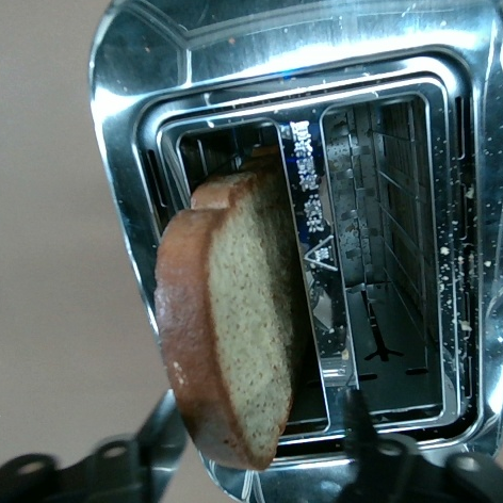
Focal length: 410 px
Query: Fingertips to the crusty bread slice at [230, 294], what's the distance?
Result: 5.7 centimeters.
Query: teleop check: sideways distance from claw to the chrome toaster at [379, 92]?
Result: Right by 4.1 centimeters.
